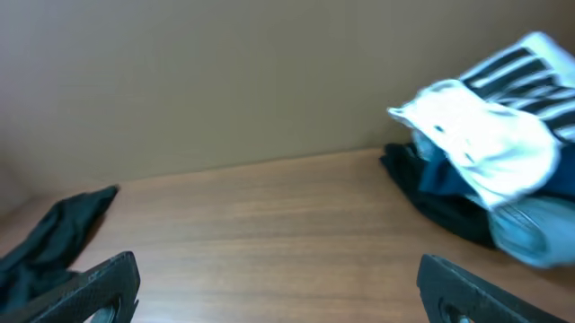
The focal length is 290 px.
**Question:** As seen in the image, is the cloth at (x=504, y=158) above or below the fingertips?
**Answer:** Above

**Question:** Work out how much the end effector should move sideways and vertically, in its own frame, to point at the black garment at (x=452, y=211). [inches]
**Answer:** 8.1 in right; 5.3 in down

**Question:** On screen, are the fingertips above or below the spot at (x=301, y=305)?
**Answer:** Above

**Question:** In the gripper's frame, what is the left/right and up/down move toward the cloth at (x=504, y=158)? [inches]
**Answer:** 8.7 in right; 1.9 in down

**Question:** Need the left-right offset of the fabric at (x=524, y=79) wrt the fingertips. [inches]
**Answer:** 11.8 in right

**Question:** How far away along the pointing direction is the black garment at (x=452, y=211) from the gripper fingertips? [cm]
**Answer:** 22.8 cm

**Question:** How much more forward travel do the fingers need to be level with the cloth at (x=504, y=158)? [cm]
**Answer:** 19.7 cm

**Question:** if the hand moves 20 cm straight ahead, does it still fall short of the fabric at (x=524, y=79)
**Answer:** Yes

